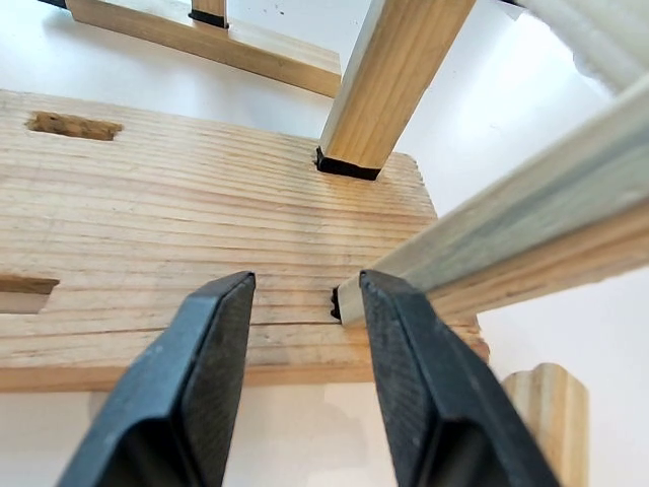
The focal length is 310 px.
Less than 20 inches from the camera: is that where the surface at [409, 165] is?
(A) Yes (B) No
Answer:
(A) Yes
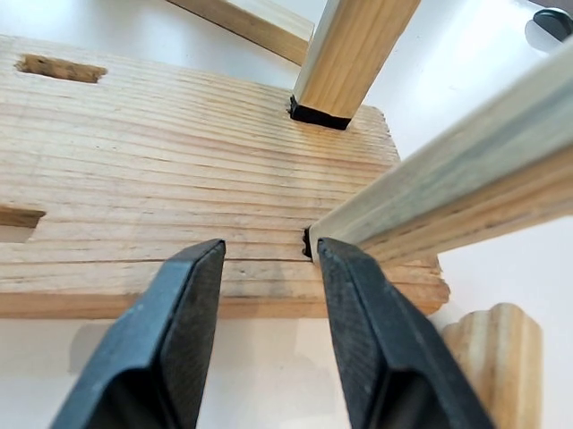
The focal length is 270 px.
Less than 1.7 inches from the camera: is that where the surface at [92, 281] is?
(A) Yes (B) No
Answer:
(B) No
